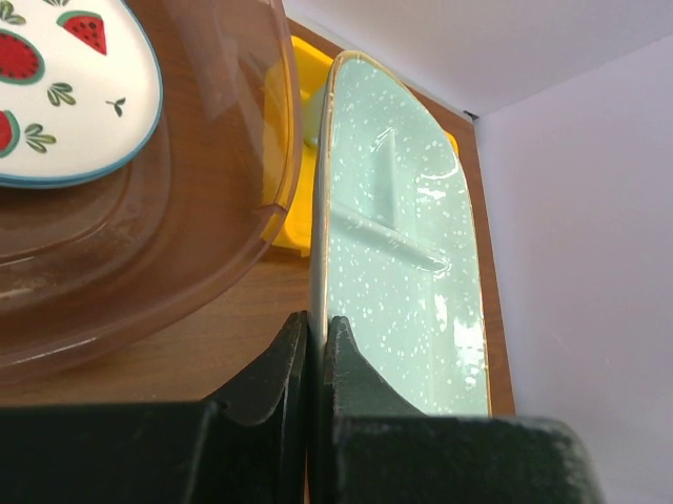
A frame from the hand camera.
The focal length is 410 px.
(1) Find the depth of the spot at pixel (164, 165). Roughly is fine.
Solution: It's 39 cm away.
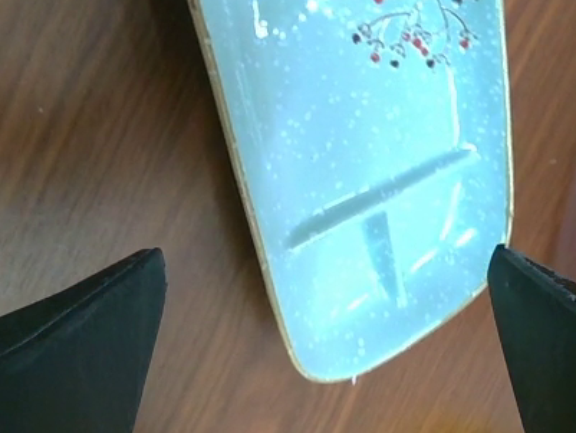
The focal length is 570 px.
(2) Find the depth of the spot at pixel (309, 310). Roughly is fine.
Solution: It's 25 cm away.
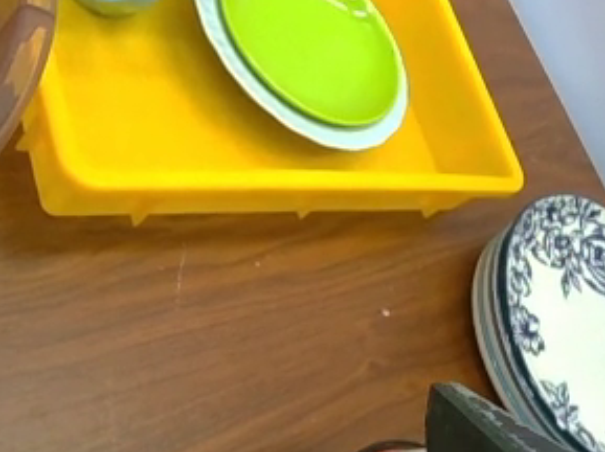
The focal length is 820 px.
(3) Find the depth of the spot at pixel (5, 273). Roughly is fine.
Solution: It's 40 cm away.
